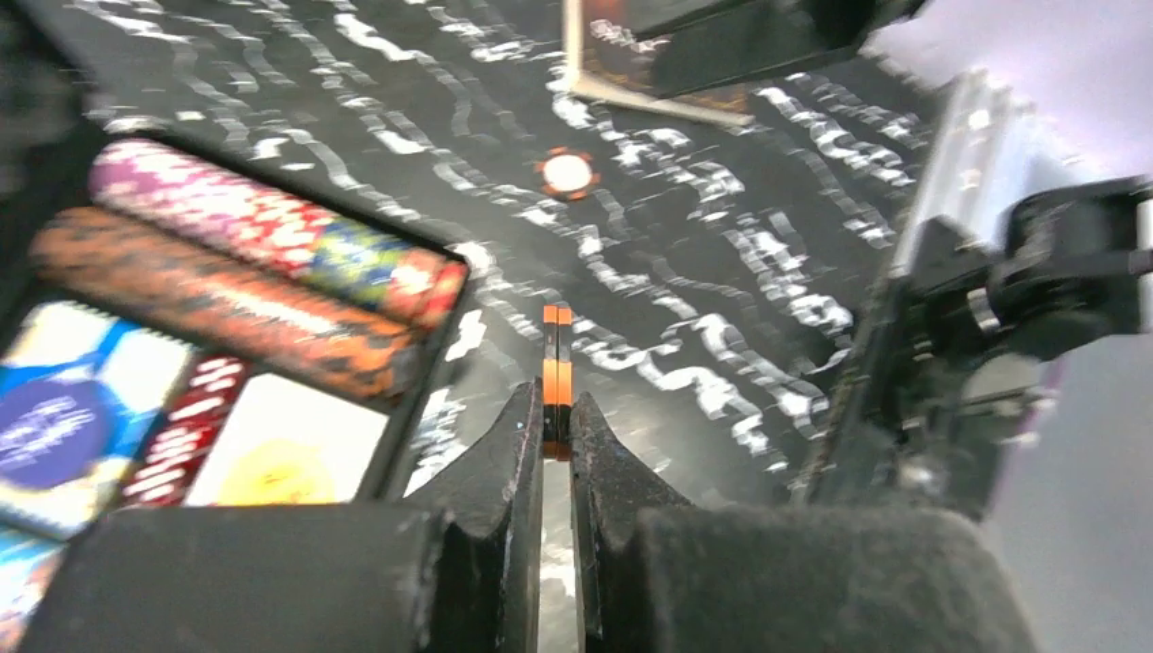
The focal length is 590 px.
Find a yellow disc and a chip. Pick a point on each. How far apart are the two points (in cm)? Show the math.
Yellow disc: at (278, 475), depth ≈ 27.0 cm
Chip: at (566, 169), depth ≈ 40.3 cm
Offset in the image plane ≈ 22.2 cm
Depth offset = 40.3 − 27.0 = 13.3 cm
Distance = √(offset in the image plane² + depth offset²) = √(22.2² + 13.3²) = 25.9 cm
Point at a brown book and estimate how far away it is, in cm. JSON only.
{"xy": [607, 57], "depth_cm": 42.7}
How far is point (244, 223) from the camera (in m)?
0.29
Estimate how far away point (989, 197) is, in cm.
50.6
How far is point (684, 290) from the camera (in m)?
0.40
